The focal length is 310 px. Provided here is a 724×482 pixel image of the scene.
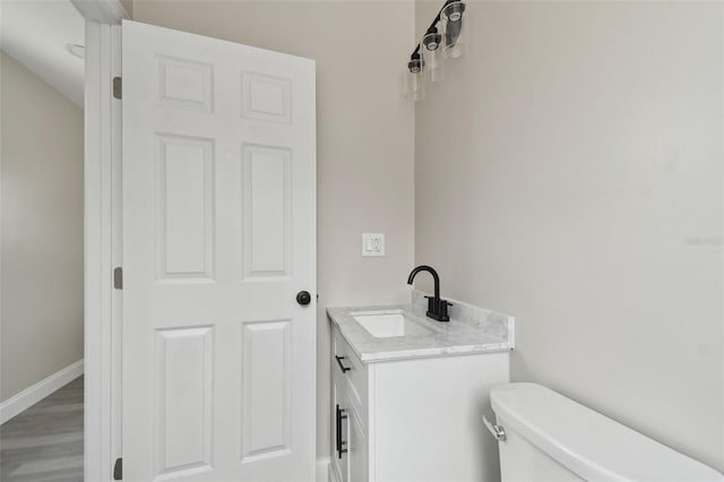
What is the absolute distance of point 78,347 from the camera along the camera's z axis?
2881 millimetres

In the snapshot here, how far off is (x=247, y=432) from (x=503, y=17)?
74.9 inches

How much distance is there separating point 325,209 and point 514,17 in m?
1.08

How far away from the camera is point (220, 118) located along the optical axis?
133 centimetres

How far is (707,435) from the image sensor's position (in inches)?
21.8

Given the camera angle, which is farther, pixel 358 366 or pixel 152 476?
pixel 152 476

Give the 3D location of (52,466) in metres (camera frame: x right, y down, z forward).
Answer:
(-1.69, 1.23, 1.70)

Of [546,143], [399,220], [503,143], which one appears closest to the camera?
[546,143]

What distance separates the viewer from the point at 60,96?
105 inches

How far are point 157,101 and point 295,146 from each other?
563 mm

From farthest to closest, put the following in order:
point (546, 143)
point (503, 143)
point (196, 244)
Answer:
point (196, 244) → point (503, 143) → point (546, 143)

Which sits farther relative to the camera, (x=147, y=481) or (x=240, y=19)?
(x=240, y=19)

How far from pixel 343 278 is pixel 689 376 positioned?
4.22 feet

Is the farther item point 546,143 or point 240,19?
point 240,19

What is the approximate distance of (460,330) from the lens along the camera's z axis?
1181 mm

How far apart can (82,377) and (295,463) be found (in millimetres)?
2698

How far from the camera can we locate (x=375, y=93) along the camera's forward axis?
1708 millimetres

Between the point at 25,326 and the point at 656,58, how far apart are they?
369 centimetres

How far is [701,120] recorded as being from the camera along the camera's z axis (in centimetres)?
57

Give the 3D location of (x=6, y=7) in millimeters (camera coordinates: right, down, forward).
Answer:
(-2058, -1351, 1804)

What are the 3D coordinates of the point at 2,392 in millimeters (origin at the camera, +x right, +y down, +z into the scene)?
(-2435, 1024, 2113)

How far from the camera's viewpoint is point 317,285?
1604mm

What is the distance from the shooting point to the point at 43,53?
2203 millimetres
